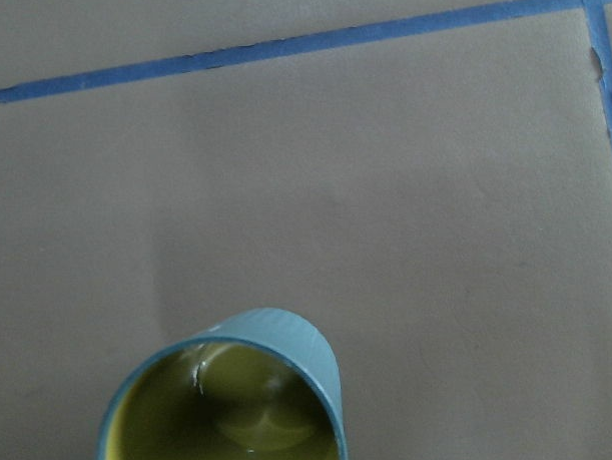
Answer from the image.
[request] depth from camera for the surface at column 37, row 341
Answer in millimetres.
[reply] 260 millimetres
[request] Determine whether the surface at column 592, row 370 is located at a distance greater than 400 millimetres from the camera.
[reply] No
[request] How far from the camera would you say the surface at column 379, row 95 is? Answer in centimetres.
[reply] 25.4 centimetres
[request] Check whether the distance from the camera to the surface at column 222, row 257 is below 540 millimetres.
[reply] Yes
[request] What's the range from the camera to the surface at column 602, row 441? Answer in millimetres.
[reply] 240 millimetres
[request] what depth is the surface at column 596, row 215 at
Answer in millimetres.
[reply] 245 millimetres
